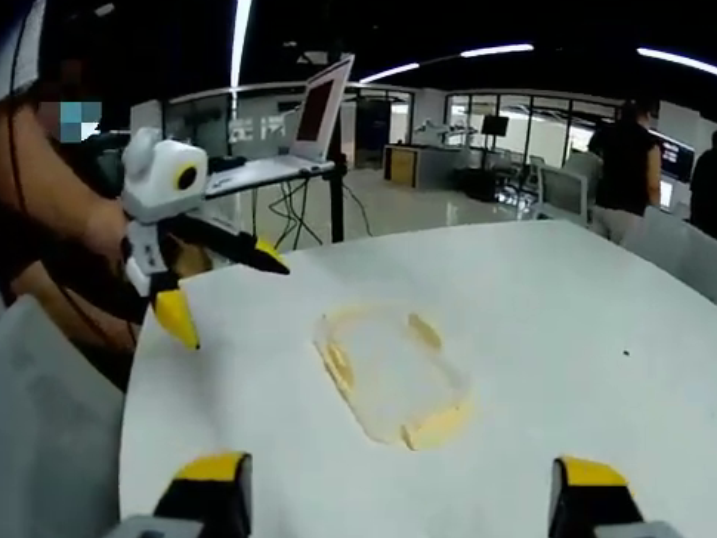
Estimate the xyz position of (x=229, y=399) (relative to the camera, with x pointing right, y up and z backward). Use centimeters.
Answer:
(-12.8, -12.1, -26.4)

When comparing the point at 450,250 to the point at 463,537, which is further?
the point at 450,250

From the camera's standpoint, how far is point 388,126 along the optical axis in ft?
17.844

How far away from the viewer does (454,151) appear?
441.6 centimetres

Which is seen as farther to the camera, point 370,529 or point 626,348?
point 626,348

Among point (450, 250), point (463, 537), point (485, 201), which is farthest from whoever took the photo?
point (485, 201)

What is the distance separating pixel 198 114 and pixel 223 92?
1.906 ft

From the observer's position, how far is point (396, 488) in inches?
7.21

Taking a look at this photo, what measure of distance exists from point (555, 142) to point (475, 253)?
189.41 inches

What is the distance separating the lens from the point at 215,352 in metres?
0.329

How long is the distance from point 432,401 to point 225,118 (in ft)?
19.428

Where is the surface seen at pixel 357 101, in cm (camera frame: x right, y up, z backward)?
(-11.6, 320.8, -531.2)

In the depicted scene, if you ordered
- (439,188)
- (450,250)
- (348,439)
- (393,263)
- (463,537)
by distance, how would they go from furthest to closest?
(439,188)
(450,250)
(393,263)
(348,439)
(463,537)

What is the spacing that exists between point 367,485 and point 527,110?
560.6cm

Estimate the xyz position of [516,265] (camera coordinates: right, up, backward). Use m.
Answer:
(0.296, 0.013, -0.533)

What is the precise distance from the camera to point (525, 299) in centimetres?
42.0

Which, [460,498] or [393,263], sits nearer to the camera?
[460,498]

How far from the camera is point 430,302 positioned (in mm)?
415

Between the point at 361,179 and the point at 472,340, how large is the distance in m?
5.324

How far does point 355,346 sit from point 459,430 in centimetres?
14.8

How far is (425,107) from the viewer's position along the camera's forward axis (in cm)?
523.8

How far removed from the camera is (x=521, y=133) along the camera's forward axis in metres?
4.326

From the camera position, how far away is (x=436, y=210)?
3.551 m
